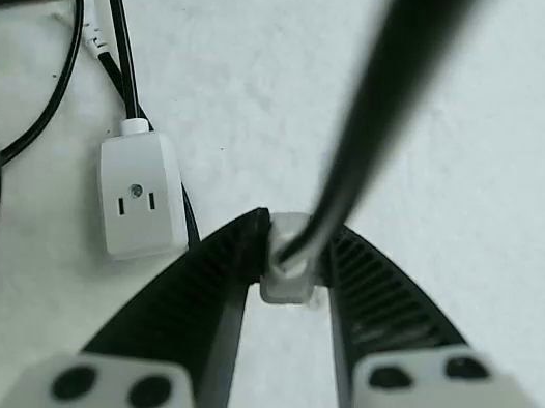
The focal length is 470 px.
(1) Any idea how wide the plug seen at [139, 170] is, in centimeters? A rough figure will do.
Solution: 3 centimeters
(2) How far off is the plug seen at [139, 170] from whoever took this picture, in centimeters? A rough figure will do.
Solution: 19 centimeters
